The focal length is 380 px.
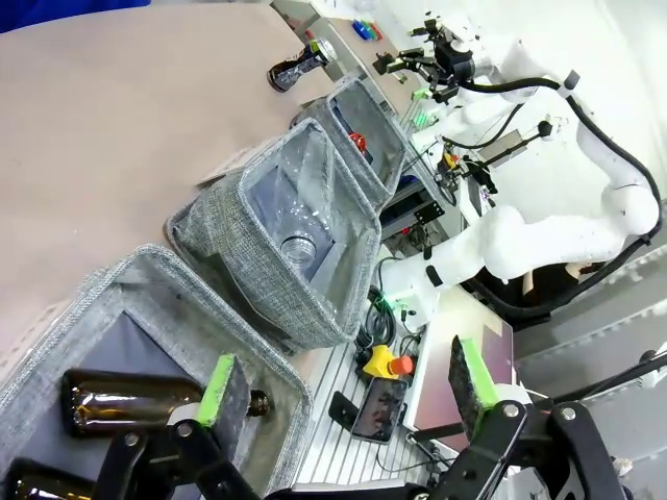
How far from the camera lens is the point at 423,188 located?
6.685 feet

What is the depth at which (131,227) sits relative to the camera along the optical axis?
35.4 centimetres

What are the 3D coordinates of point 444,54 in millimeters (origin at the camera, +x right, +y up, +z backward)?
(227, 412, -678)

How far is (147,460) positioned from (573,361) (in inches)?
128.59

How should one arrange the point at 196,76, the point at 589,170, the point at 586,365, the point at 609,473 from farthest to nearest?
the point at 589,170 > the point at 586,365 > the point at 196,76 > the point at 609,473

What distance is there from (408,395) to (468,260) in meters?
0.349

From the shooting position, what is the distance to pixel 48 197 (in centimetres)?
28.5

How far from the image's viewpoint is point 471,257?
0.845 meters

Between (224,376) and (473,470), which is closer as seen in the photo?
(473,470)

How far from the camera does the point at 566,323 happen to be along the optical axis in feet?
9.113

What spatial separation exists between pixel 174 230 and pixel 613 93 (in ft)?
11.610

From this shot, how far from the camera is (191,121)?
480mm

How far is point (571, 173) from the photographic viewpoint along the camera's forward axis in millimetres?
2874

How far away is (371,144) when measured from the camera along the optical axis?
90.3cm

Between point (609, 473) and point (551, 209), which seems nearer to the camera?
point (609, 473)

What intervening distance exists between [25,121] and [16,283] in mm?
175

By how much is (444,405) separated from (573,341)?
8.155ft

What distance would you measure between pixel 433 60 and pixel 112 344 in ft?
2.513

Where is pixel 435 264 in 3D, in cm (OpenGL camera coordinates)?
(24.3, -2.0, -88.4)

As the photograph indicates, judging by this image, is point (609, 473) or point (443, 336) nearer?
point (609, 473)

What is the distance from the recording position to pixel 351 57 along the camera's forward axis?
155.0 centimetres

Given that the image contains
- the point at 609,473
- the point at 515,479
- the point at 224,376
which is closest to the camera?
the point at 609,473

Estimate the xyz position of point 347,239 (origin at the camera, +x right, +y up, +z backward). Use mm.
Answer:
(23, 28, -630)
